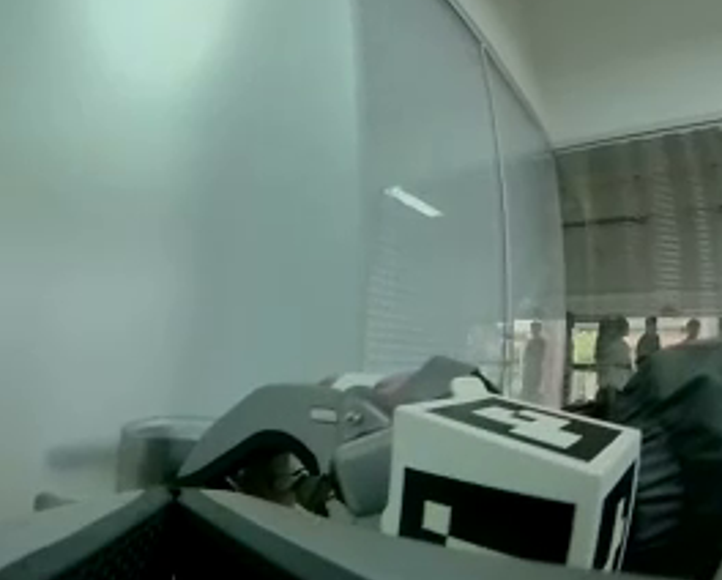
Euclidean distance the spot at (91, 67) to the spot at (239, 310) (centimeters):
35.8
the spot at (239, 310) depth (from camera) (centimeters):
52.4
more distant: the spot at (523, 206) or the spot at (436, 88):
spot at (523, 206)
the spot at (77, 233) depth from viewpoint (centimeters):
35.6
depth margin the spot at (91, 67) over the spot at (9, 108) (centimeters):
7.9
